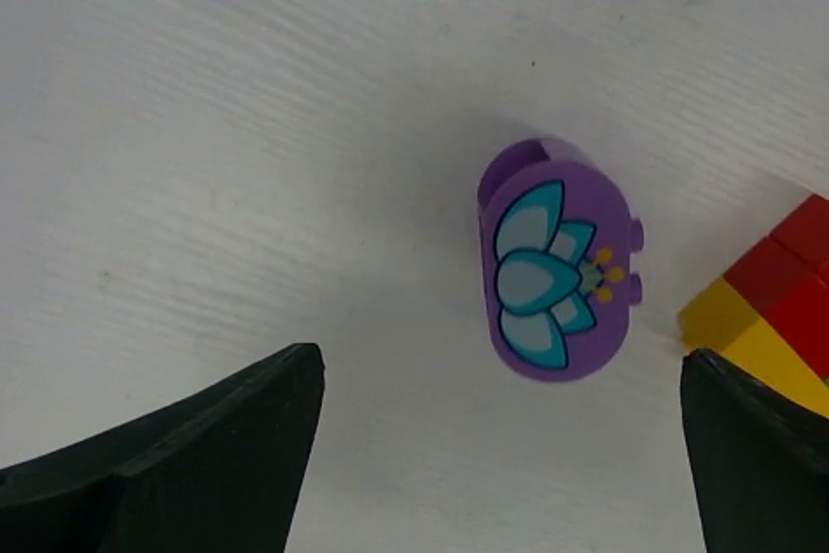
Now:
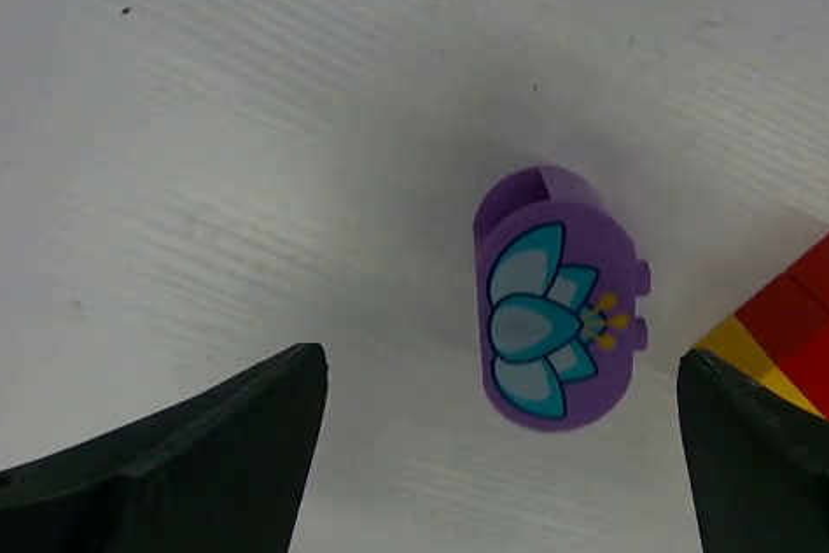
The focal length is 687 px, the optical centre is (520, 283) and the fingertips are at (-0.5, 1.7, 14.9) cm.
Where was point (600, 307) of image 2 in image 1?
[598, 261]
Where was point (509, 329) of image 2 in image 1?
[514, 283]
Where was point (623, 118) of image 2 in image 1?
[615, 91]
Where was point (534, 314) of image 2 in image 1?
[537, 268]
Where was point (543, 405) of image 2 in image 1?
[546, 356]
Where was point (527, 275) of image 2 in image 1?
[529, 231]
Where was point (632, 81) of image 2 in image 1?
[622, 57]
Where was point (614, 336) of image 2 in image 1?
[611, 289]
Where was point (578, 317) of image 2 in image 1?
[577, 271]
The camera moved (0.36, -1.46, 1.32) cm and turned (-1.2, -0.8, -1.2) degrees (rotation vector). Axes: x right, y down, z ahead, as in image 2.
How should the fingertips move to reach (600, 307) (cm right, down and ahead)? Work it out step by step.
Match in image 1: (598, 261)
Lens distortion: small
With the camera's turn undone = (598, 261) rotated by (1.2, 0.8, 1.2) degrees = (608, 248)
Parallax in y = 248 - 307 = -59 px
Pixels from centre = 248 - 283 = -35 px
Depth = (focal length · move down - pixels from centre · move ahead) / parallax = (687 · (-1.46) - (-35) · 1.32) / (-59) = (-1003.02 - (-46.2)) / (-59) = -956.82 / (-59) = 16.2 cm
Right of the camera = (x - centre x) · depth / focal length = (600 - 520) · 16.2 / 687 = 1.9 cm
Down from the camera = (y - centre y) · depth / focal length = (307 - 283) · 16.2 / 687 = 0.6 cm
From the fingertips = (right, down, depth) - fingertips = (1.9, 0.6, 16.2) - (-0.5, 1.7, 14.9) = (2.4, -1.1, 1.3) cm
Would closing now pinch that exact spot? no
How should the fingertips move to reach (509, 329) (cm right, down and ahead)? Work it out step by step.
Match in image 1: (514, 283)
Lens distortion: small
With the camera's turn undone = (514, 283) rotated by (1.2, 0.8, 1.2) degrees = (524, 269)
Parallax in y = 269 - 329 = -60 px
Pixels from centre = 269 - 283 = -14 px
Depth = (focal length · move down - pixels from centre · move ahead) / parallax = (687 · (-1.46) - (-14) · 1.32) / (-60) = (-1003.02 - (-18.48)) / (-60) = -984.54 / (-60) = 16.4 cm
Right of the camera = (x - centre x) · depth / focal length = (509 - 520) · 16.4 / 687 = -0.3 cm
Down from the camera = (y - centre y) · depth / focal length = (329 - 283) · 16.4 / 687 = 1.1 cm
From the fingertips = (right, down, depth) - fingertips = (-0.3, 1.1, 16.4) - (-0.5, 1.7, 14.9) = (0.2, -0.6, 1.5) cm
Would closing now pinch that exact spot? maybe
